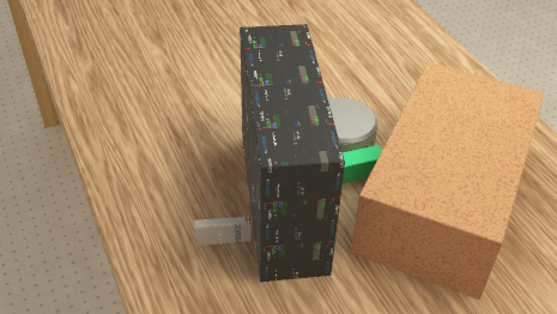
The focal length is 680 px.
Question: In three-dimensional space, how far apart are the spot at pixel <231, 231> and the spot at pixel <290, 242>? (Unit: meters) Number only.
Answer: 0.09

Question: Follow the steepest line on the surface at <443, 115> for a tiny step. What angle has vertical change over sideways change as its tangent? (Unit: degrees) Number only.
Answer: 0

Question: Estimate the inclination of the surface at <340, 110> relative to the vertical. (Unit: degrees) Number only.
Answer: 90

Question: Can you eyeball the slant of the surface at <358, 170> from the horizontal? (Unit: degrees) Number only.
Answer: 89

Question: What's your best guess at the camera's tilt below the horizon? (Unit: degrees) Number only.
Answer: 44

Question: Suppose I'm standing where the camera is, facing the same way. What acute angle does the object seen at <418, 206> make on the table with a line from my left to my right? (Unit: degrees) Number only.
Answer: 65

